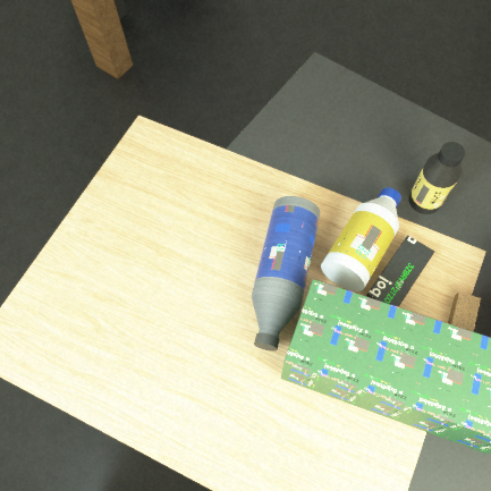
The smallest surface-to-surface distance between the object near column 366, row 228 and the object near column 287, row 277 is 15 mm.
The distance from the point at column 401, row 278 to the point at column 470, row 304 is 92 mm.
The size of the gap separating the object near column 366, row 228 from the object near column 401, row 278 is 10 mm.
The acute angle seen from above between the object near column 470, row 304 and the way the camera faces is 25°.
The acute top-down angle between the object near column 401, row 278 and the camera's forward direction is 40°.
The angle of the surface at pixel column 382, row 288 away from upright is 90°.
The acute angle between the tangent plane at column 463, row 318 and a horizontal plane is 0°.
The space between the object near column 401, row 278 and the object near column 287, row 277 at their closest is 84 mm.
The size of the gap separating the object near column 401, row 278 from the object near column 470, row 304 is 53 mm.
